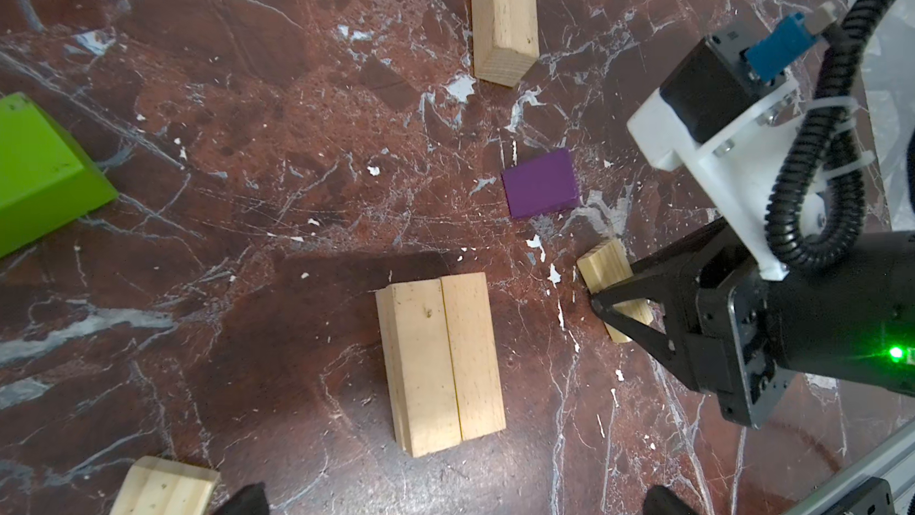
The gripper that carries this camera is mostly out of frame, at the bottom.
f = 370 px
Report the distance the lime-green block at x=18, y=180 lies ahead of the fingertips along the gripper's heading. Measure in centimetres. Return JSON.
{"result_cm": 6.8}
Robot, how far are your fingertips from the pale block at x=467, y=302? Measure in centimetres. Return JSON.
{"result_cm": 10.4}
Can you tell how far the purple block at x=540, y=184 is from the camera? Measure in centimetres. Return JSON.
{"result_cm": 22.6}
Report the distance the wood block at x=165, y=493 lies ahead of the fingertips along the gripper's heading. Measure in centimetres. Return JSON.
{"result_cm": 3.7}
Report the horizontal and vertical correction that brings the gripper in line with the purple block at x=540, y=184. Measure in centimetres. Return JSON. Count right and down as positive.
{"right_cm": 5.2, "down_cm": -4.4}
